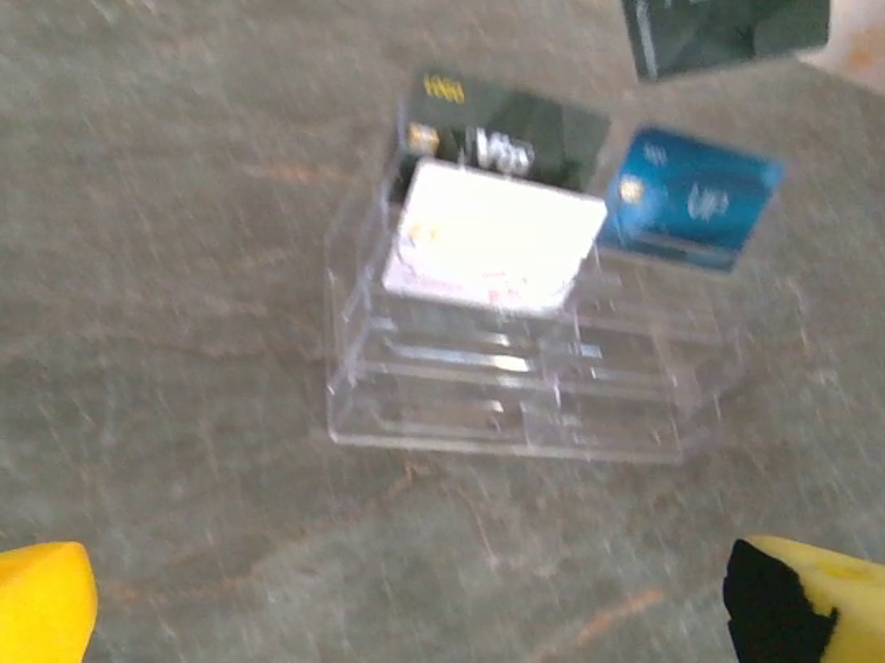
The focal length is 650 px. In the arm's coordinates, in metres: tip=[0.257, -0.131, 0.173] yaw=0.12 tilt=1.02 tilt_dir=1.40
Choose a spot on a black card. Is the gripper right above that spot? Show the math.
Black card: pixel (709, 2)
Where the gripper would land: (214, 641)
Gap right in the picture: about 0.090 m
Gap up in the picture: about 0.161 m
Picture right, in the arm's axes = (cos(yaw), sin(yaw)) = (cos(0.12), sin(0.12)) = (0.993, 0.120)
Picture up, in the arm's axes = (-sin(yaw), cos(yaw)) = (-0.120, 0.993)
Move = gap right * picture right + gap up * picture up = 0.090 * (0.993, 0.120) + 0.161 * (-0.120, 0.993) = (0.070, 0.171) m
Goal = tip + move = (0.257, -0.131) + (0.070, 0.171) = (0.327, 0.040) m
Length of the move = sqrt(0.070^2 + 0.171^2) = 0.185 m
Lined up (within 0.02 m)? 0.185 >= 0.02, so no
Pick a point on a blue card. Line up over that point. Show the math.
Blue card: pixel (688, 199)
Where the gripper would land: (214, 641)
Gap right in the picture: about 0.171 m
Gap up in the picture: about 0.180 m
Picture right, in the arm's axes = (cos(yaw), sin(yaw)) = (cos(0.12), sin(0.12)) = (0.993, 0.120)
Picture up, in the arm's axes = (-sin(yaw), cos(yaw)) = (-0.120, 0.993)
Move = gap right * picture right + gap up * picture up = 0.171 * (0.993, 0.120) + 0.180 * (-0.120, 0.993) = (0.148, 0.199) m
Goal = tip + move = (0.257, -0.131) + (0.148, 0.199) = (0.405, 0.068) m
Length of the move = sqrt(0.148^2 + 0.199^2) = 0.248 m
Lined up to begin with (within 0.02 m)? 0.248 >= 0.02, so no
